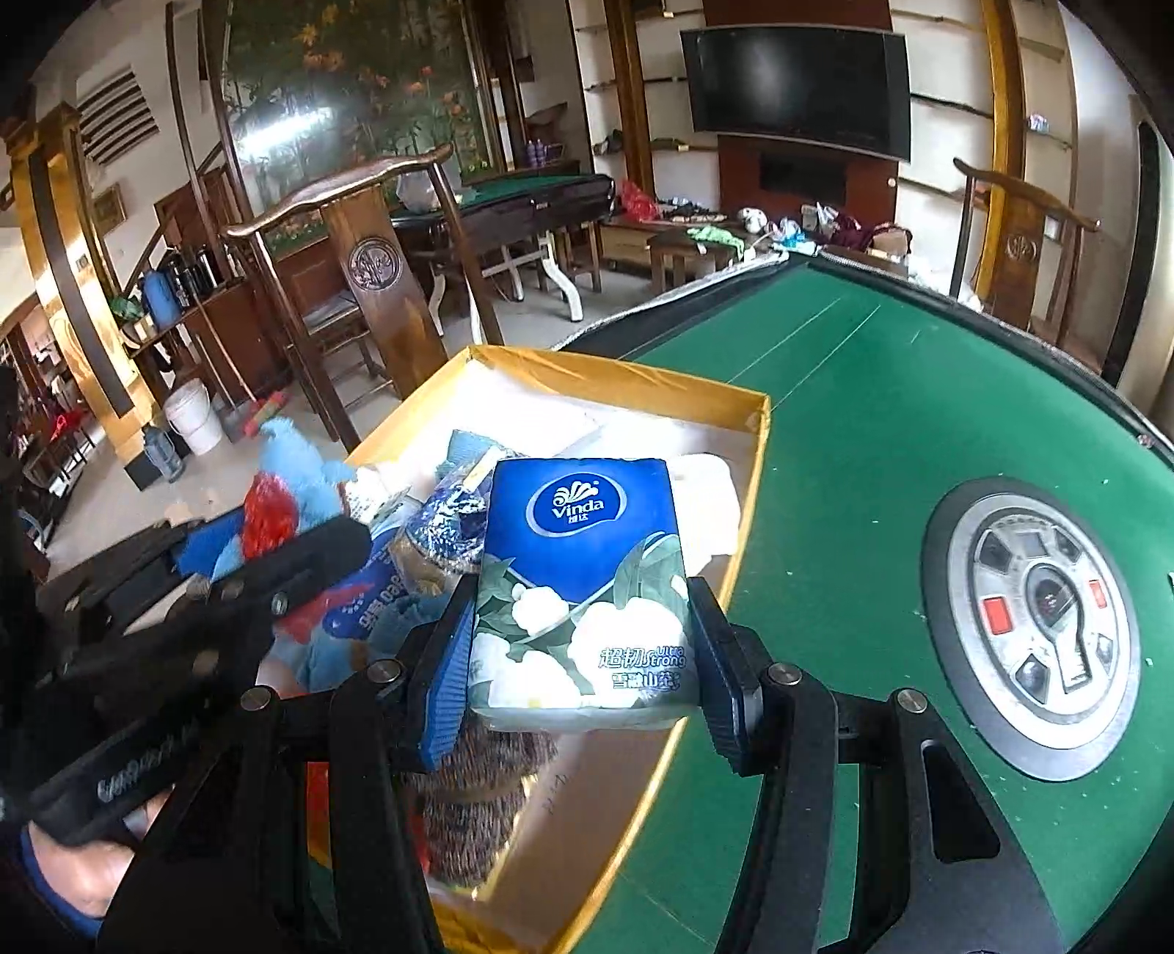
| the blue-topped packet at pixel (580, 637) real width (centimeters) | 4.9 |
